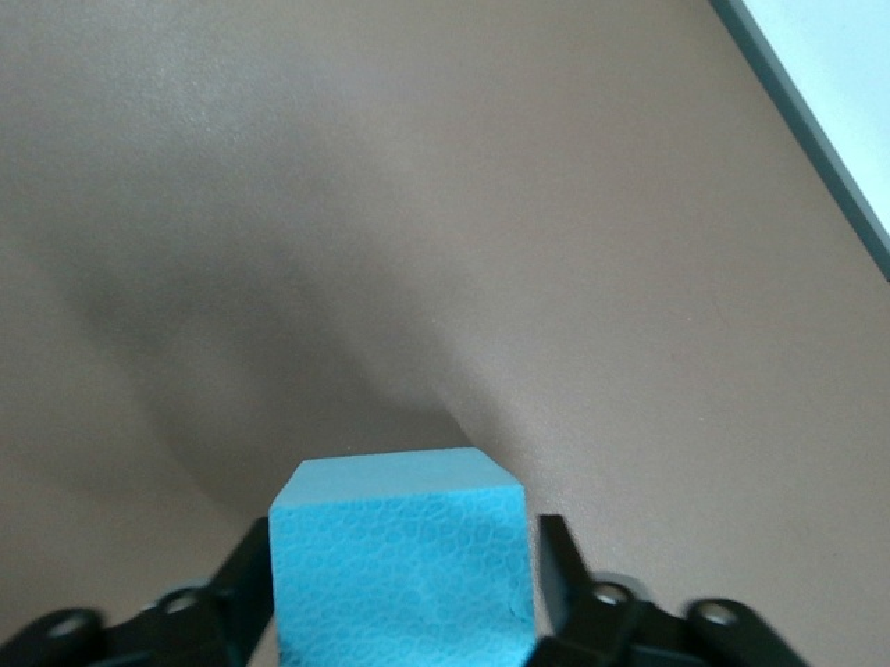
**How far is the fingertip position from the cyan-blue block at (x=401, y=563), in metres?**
0.041

